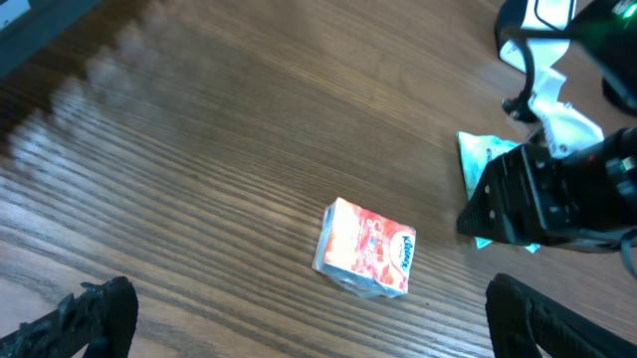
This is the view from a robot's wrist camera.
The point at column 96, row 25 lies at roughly 262 mm from the camera.
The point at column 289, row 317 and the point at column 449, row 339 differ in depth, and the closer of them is the point at column 289, row 317.
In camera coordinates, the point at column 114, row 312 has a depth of 78 mm.
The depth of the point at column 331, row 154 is 299 mm.
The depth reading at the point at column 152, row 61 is 268 mm.
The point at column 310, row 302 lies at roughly 237 mm from the camera.
